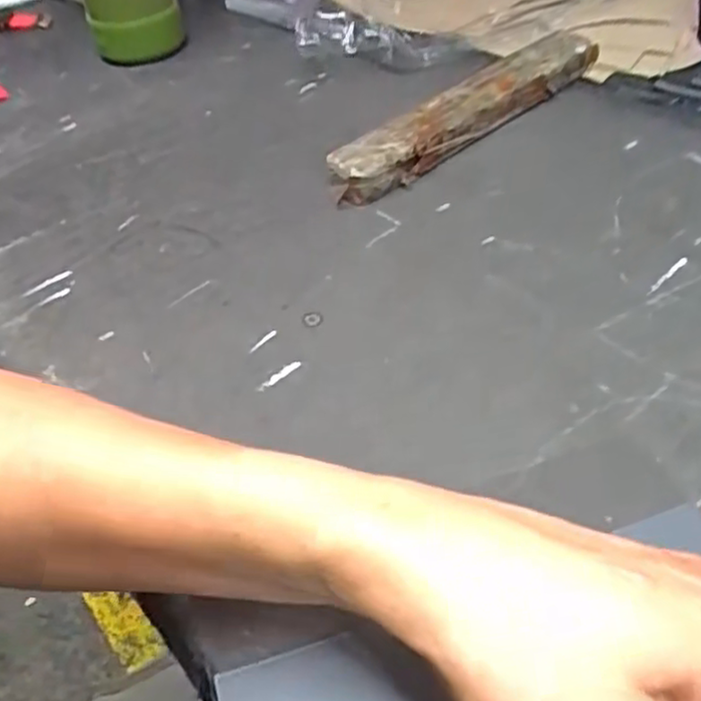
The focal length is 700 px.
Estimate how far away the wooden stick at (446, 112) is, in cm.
54.6
